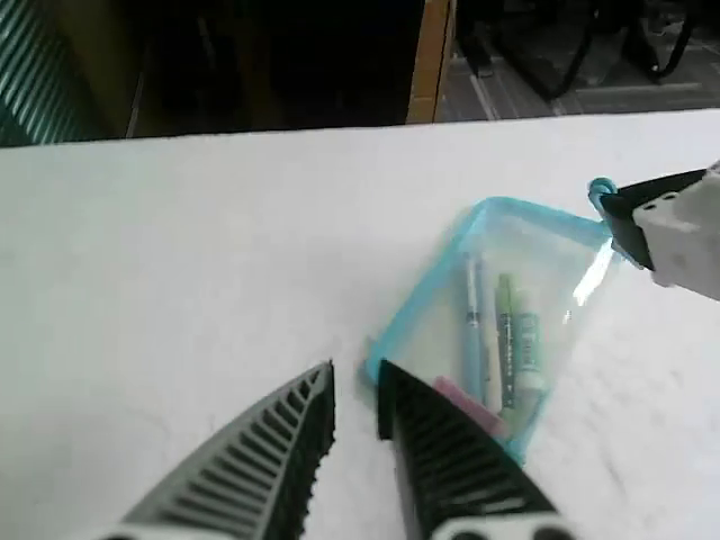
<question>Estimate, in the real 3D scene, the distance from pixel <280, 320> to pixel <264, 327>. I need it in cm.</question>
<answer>~1.3 cm</answer>
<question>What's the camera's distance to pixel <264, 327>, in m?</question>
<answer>~0.385 m</answer>
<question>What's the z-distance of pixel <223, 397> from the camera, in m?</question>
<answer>~0.351 m</answer>
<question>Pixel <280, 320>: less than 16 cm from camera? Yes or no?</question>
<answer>no</answer>
